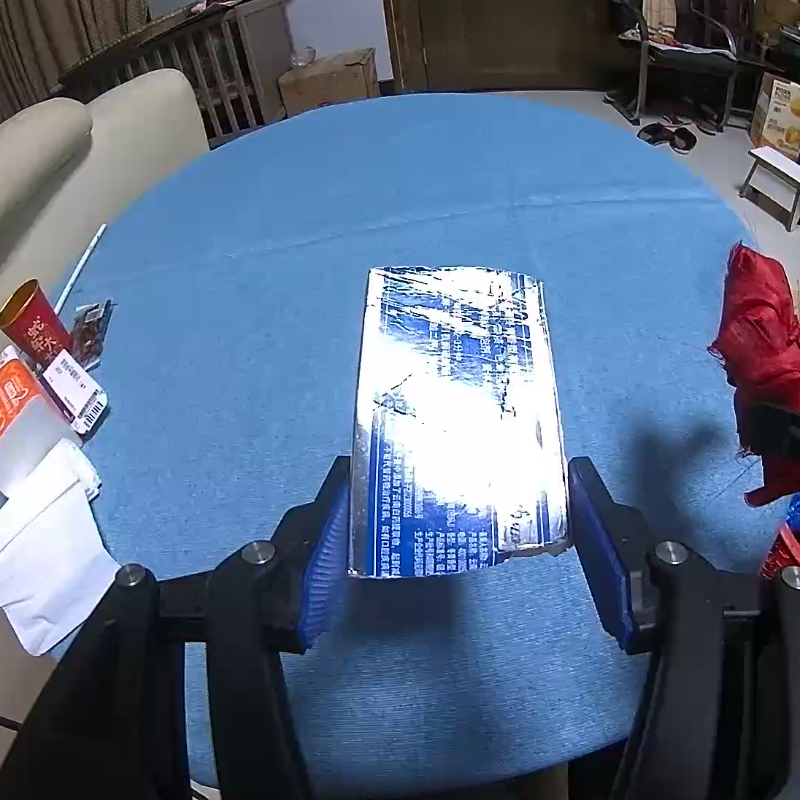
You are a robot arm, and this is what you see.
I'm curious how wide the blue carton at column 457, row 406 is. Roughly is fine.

Approx. 2 in.

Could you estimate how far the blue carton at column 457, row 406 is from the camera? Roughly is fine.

Approx. 5 in.

